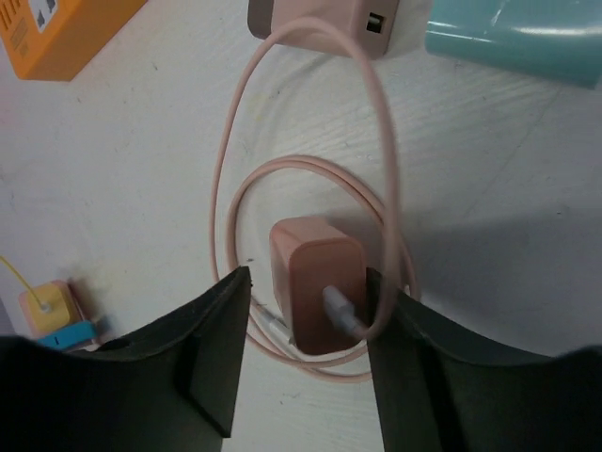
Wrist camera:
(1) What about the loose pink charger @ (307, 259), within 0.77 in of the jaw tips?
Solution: no
